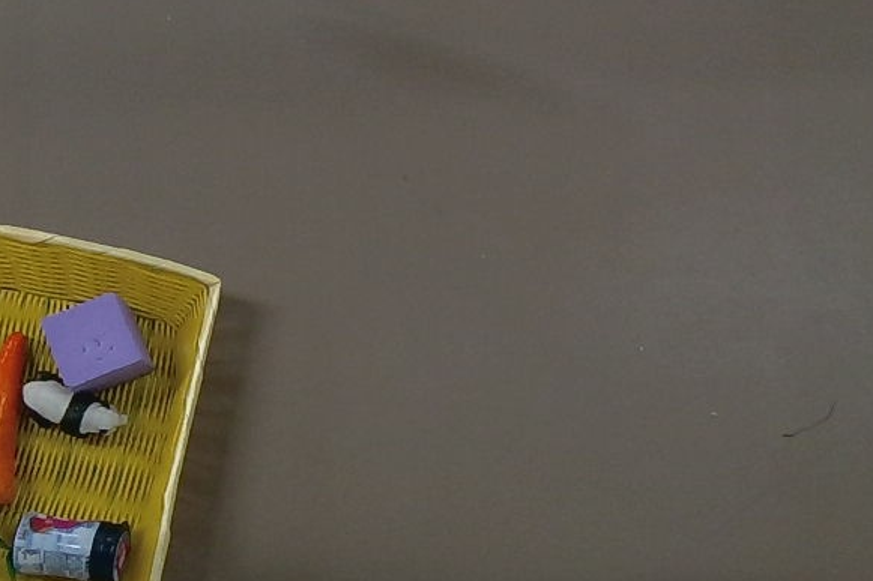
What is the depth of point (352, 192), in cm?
89.8
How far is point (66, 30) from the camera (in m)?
0.92
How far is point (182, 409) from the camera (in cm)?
82.8
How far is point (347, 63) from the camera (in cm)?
91.7
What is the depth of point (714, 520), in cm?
86.4
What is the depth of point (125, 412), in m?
0.85
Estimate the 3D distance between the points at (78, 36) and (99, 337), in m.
0.30
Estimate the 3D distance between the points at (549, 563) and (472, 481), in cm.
9.3
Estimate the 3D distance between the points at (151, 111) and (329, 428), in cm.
32.5
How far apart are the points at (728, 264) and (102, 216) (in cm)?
54.6
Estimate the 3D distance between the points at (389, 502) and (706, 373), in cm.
29.4
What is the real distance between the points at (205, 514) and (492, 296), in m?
0.30
